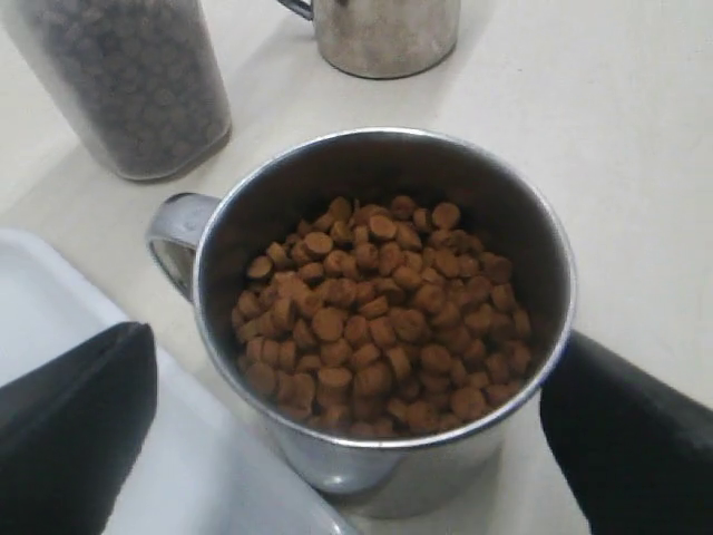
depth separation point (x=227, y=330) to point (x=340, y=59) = 15.1 centimetres.
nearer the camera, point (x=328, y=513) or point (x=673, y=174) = Point (x=328, y=513).
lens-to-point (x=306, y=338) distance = 12.5 centimetres.
